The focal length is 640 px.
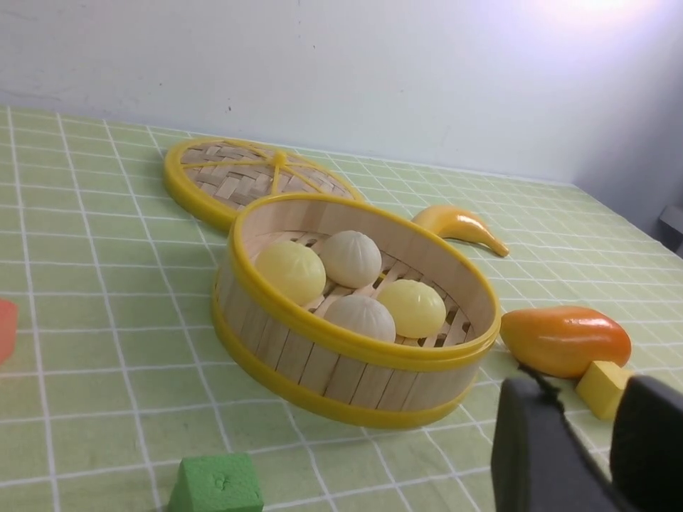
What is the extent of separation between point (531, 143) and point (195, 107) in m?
0.575

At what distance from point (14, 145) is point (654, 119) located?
1053 mm

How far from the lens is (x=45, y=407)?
35.9cm

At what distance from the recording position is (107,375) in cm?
39.5

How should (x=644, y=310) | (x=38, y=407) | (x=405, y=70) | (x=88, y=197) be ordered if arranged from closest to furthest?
(x=38, y=407)
(x=88, y=197)
(x=644, y=310)
(x=405, y=70)

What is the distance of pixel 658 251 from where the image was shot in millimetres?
1024

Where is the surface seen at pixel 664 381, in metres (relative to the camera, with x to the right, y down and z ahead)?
(0.323, 0.126, 0.649)

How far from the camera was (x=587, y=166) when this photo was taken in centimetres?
117.2

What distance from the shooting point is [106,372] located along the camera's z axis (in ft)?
1.303

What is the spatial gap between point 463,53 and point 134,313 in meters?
0.642

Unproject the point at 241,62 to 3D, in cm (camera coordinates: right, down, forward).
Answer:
(-11.9, -23.1, 77.0)

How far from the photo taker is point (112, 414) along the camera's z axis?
1.212 feet

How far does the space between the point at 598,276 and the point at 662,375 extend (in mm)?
205

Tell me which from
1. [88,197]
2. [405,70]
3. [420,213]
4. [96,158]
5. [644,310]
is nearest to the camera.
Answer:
[88,197]

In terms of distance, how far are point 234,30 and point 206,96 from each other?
0.084 m

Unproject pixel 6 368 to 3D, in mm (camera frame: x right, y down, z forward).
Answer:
(-196, 66, 374)

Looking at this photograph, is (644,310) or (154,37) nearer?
(154,37)

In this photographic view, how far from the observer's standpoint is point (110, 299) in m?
0.459

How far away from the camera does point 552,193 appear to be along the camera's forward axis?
3.646 ft

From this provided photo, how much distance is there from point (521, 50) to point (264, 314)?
27.64 inches

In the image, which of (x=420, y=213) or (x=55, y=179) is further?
(x=420, y=213)

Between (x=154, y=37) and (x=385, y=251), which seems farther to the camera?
(x=154, y=37)

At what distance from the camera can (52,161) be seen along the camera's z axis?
605mm
